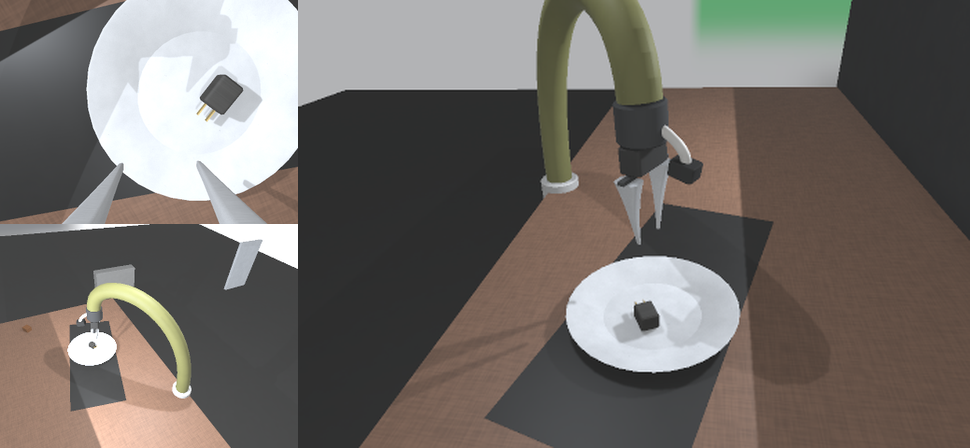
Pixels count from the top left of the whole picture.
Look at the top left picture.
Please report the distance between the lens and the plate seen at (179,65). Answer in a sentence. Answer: The plate seen at (179,65) has a depth from the camera of 204 millimetres.
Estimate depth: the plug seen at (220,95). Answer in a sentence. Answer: The camera sees the plug seen at (220,95) at a depth of 182 millimetres.
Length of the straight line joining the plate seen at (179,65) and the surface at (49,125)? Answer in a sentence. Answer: Taking depth into account, the plate seen at (179,65) and the surface at (49,125) are 180 millimetres apart.
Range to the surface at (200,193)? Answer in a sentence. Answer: In this image, the depth of the surface at (200,193) is roughly 218 millimetres.
